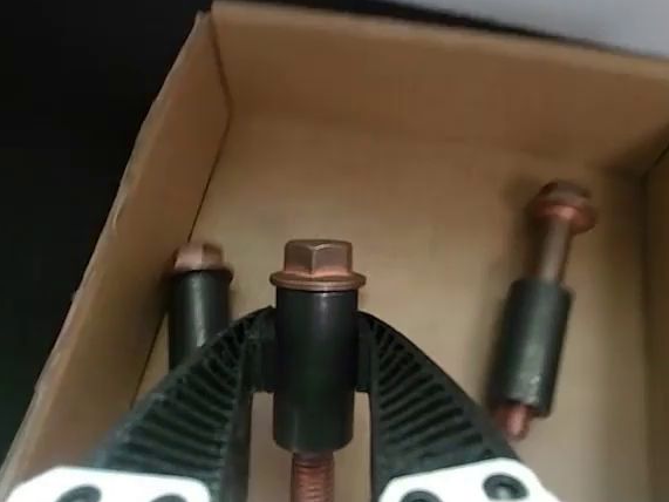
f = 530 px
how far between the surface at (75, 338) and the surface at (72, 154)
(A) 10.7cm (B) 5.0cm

(A) 10.7cm

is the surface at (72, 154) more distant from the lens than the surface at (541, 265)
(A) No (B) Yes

(B) Yes

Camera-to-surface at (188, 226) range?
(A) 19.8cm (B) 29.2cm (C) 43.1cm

(A) 19.8cm

